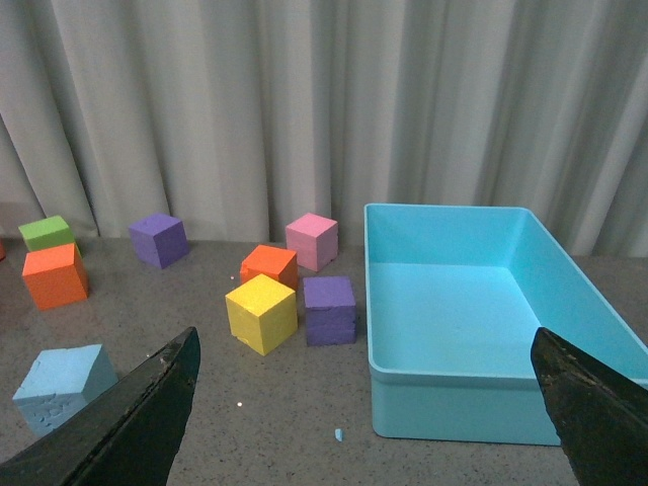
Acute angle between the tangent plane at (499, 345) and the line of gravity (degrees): 88
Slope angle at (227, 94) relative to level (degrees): 88
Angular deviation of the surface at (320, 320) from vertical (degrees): 3
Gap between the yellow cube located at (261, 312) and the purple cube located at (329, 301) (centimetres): 1
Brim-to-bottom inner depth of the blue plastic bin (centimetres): 10
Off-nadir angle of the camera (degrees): 61
